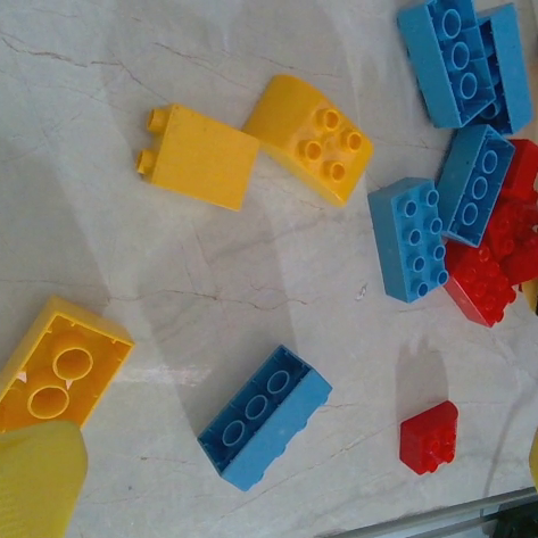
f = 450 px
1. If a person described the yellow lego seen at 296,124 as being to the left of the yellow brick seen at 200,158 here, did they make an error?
yes
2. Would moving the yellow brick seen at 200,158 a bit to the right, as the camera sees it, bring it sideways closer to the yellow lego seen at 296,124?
yes
